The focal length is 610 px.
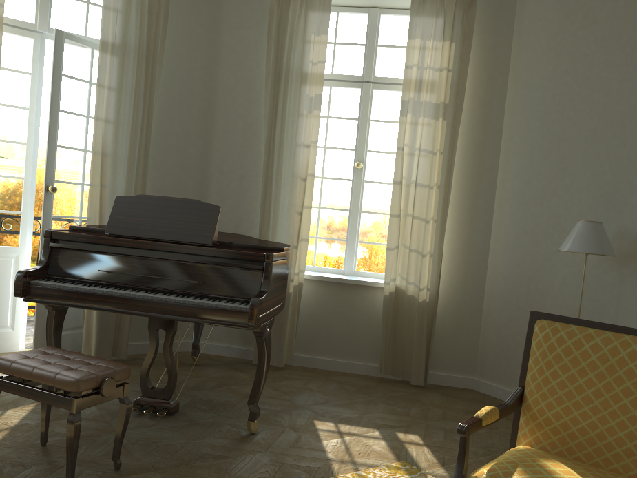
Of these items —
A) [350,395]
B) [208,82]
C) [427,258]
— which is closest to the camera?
[350,395]

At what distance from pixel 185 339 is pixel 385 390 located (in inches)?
78.6

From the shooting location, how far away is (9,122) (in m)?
5.10

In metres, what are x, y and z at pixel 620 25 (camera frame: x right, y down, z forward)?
(2.23, -1.58, 4.48)

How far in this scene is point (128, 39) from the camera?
511 centimetres

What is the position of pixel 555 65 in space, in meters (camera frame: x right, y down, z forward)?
(1.91, -1.40, 4.91)

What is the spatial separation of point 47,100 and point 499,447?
10734 millimetres

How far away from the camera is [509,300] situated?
16.9ft

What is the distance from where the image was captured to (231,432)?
3832 mm

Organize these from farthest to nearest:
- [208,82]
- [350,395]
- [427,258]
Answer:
[208,82] > [427,258] > [350,395]

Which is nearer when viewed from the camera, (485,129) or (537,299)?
(537,299)

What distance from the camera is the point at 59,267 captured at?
390cm

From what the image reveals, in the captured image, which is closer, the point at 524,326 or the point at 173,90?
the point at 524,326

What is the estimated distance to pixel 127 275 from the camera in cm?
383

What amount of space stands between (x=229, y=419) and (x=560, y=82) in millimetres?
3614

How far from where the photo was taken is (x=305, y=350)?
18.5 feet

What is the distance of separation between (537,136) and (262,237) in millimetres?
2497

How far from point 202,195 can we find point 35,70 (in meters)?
1.73

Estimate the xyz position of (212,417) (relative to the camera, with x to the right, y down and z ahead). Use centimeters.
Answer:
(-71, 119, 407)

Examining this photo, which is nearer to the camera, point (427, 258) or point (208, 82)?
point (427, 258)

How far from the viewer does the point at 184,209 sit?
3.92m

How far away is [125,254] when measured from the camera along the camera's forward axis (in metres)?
3.83

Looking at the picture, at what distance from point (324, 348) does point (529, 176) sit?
7.75 feet
